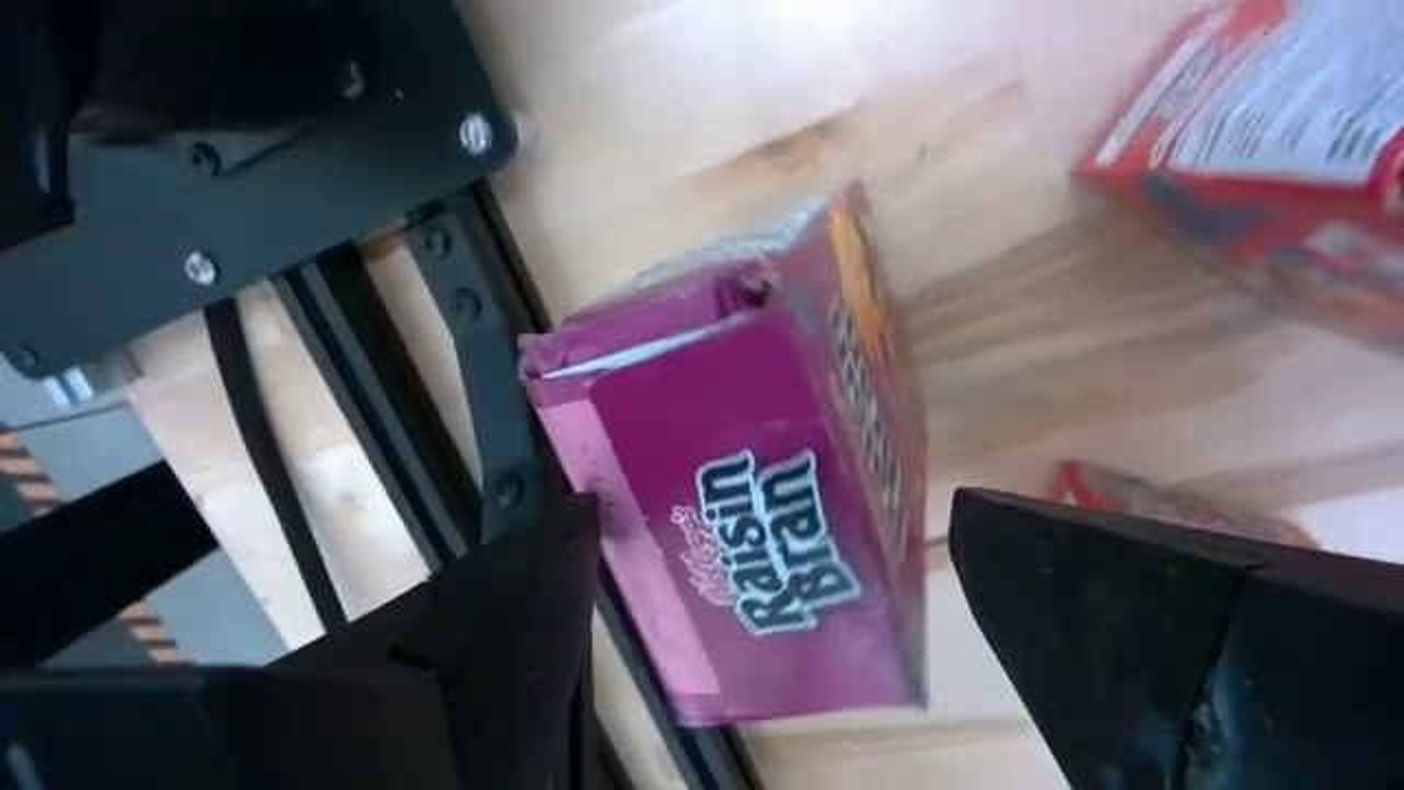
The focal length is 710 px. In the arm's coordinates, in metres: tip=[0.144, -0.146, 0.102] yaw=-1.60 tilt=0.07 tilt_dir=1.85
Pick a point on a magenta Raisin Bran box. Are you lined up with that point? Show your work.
Magenta Raisin Bran box: pixel (760, 475)
Going straight down, the gripper lands at: (773, 525)
Offset right in the picture: about -0.002 m
Offset up in the picture: about 0.014 m
Picture right, in the arm's axes = (cos(yaw), sin(yaw)) = (cos(-1.60), sin(-1.60)) = (-0.029, -1.000)
Picture up, in the arm's axes = (-sin(yaw), cos(yaw)) = (1.000, -0.029)
Move = offset right * picture right + offset up * picture up = -0.002 * (-0.029, -1.000) + 0.014 * (1.000, -0.029) = (0.014, 0.002) m
New position = tip + move = (0.144, -0.146) + (0.014, 0.002) = (0.158, -0.144) m
Length of the move = sqrt(0.014^2 + 0.002^2) = 0.014 m
Lined up (within 0.02 m)? 0.014 < 0.02, so yes
